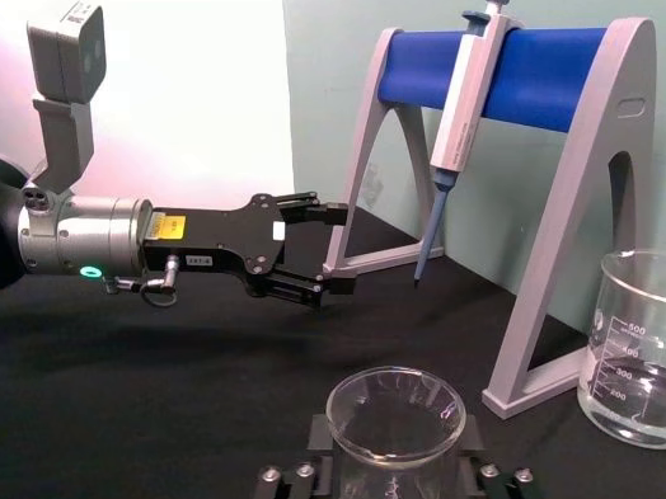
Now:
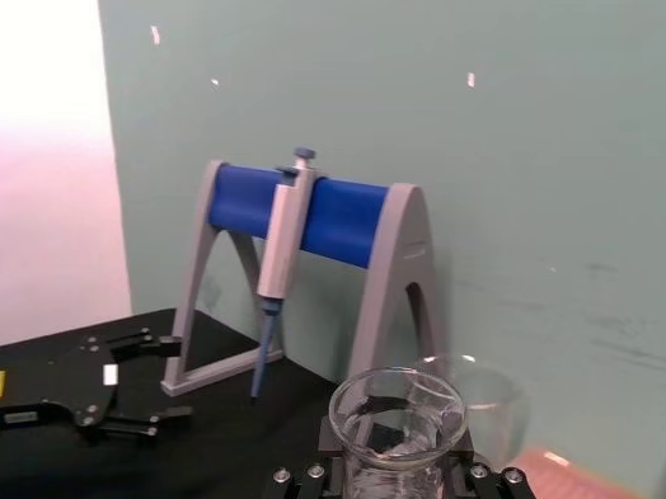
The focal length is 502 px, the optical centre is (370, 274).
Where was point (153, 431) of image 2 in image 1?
[317, 288]
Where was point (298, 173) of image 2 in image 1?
[488, 19]
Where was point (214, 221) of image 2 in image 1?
[384, 95]
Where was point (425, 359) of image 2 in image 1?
[621, 253]
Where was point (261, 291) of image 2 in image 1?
[434, 163]
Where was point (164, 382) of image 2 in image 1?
[325, 265]
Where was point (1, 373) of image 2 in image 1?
[183, 218]
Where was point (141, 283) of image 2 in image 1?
[306, 181]
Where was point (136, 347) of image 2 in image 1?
[303, 210]
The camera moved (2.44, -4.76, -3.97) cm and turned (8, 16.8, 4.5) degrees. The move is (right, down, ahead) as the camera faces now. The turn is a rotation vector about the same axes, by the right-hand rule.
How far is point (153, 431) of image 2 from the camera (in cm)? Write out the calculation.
In image 1: (317, 288)
Lens distortion: small
Without the rotation = (317, 288) rotated by (-8, -16.8, -4.5) degrees = (161, 374)
Disparity in y = 374 − 431 = -57 px
Pixels from centre = 374 − 274 = 100 px
Depth = (focal length × move down − pixels from centre × move ahead) ÷ disparity = (502 × (-4.76) − 100 × (-3.97)) ÷ (-57) = (-2389.52 − (-397)) ÷ (-57) = -1992.52 ÷ (-57) = 35.0 cm
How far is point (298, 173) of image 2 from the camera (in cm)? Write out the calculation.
In image 1: (488, 19)
Lens distortion: small
Without the rotation = (488, 19) rotated by (-8, -16.8, -4.5) degrees = (320, 104)
Disparity in y = 104 − 173 = -69 px
Pixels from centre = 104 − 274 = -170 px
Depth = (focal length × move down − pixels from centre × move ahead) ÷ disparity = (502 × (-4.76) − (-170) × (-3.97)) ÷ (-69) = (-2389.52 − 674.9) ÷ (-69) = -3064.42 ÷ (-69) = 44.4 cm
